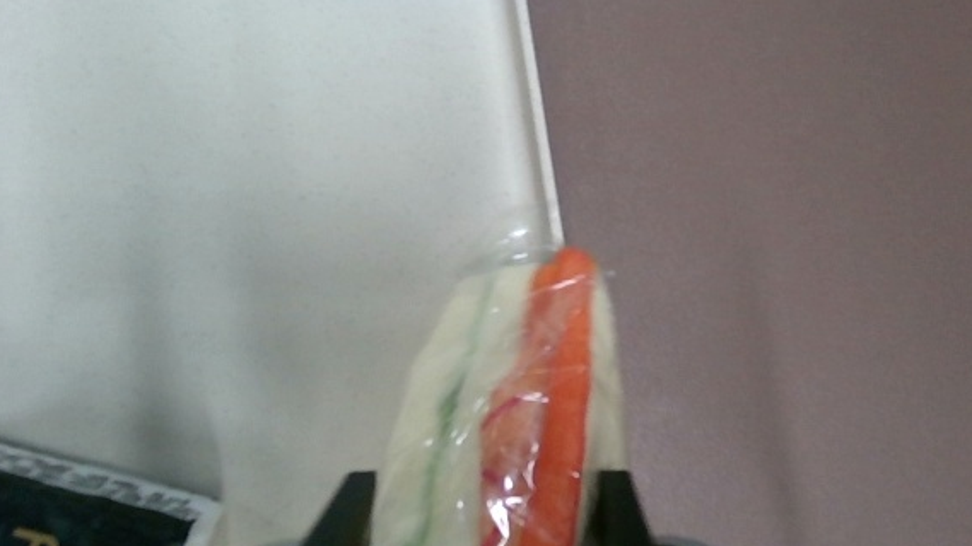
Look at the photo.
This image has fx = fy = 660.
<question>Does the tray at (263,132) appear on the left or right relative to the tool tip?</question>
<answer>left</answer>
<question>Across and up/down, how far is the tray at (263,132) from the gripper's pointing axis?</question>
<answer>7.3 centimetres left; 8.9 centimetres up</answer>
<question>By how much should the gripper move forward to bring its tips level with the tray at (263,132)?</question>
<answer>5.6 centimetres</answer>
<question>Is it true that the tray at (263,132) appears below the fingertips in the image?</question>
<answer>no</answer>
